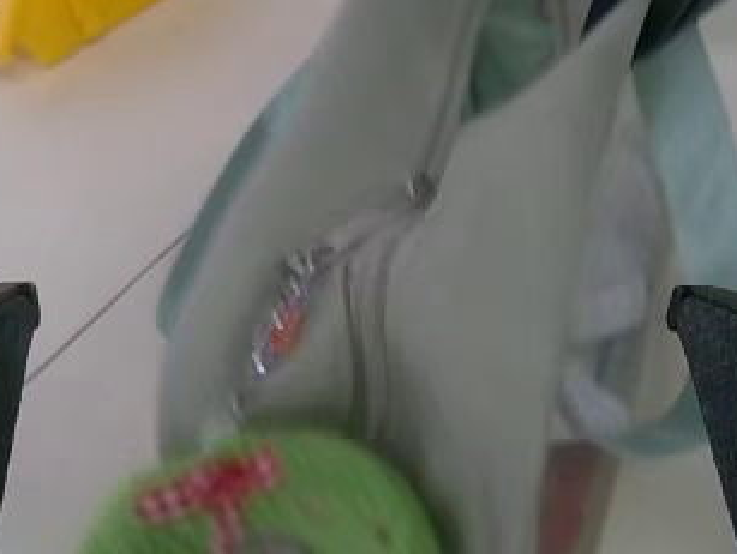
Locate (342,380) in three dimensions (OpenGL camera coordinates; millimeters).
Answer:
(-6, -20, -186)

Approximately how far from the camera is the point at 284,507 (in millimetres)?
165

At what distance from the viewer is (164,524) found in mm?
164

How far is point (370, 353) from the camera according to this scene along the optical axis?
186 mm

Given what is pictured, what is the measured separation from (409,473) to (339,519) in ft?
0.08

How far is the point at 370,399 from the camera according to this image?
186mm

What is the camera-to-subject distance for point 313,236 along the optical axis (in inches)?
7.88

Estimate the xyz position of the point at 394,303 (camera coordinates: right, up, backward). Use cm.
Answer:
(0.5, -0.5, -18.6)

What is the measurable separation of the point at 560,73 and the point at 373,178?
0.04 m

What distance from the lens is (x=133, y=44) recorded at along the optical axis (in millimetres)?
513

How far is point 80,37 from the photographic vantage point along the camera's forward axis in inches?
20.03

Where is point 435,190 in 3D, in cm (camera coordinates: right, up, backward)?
(1.3, 1.8, -19.9)

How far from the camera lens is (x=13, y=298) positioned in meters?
0.09

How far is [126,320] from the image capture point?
1.248ft
